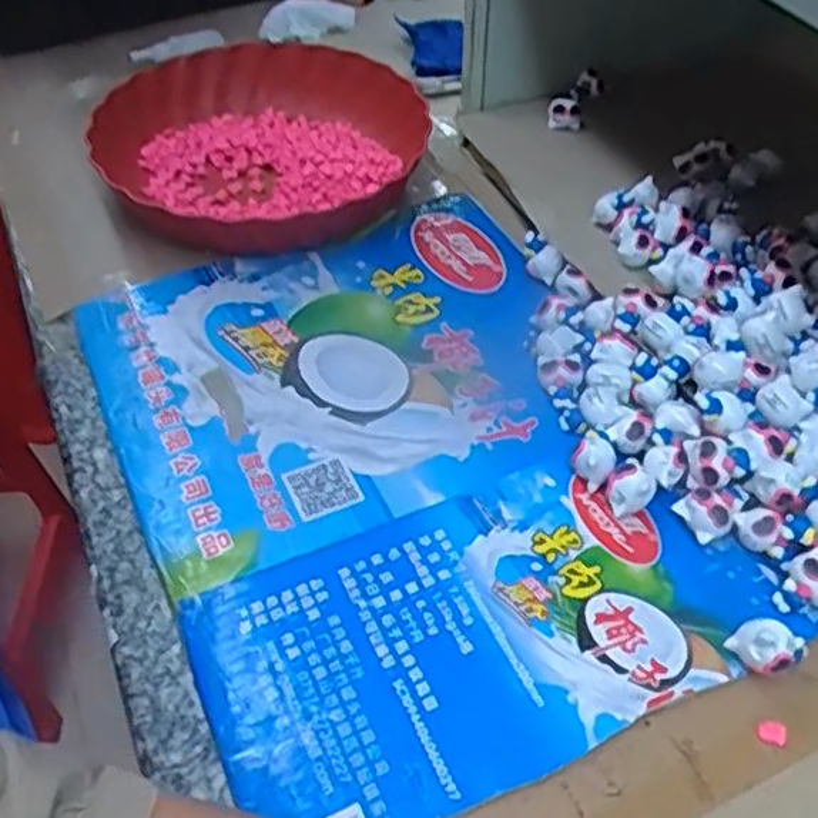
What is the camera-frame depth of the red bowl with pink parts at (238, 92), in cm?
64.8
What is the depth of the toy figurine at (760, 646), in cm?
38.1
